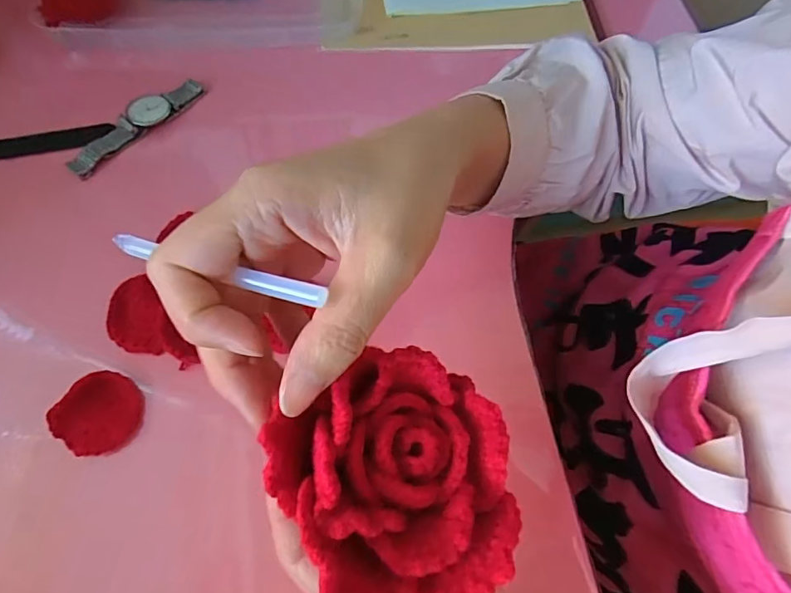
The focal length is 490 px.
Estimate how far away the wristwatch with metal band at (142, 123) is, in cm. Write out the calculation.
Opposite edges: (68, 168), (195, 80)
Real size ≈ 11.9 cm
Size in the image = sqrt((195 - 68)^2 + (168 - 80)^2) = 155 px
Distance = focal length * real size / size in the image = 490 * 11.9 / 155 = 37.6 cm
